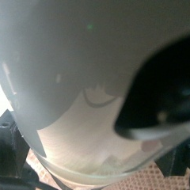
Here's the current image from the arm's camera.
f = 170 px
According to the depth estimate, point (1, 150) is 0.077 m from the camera.
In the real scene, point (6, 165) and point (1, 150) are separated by 0.008 m, point to point.
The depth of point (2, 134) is 0.074 m.
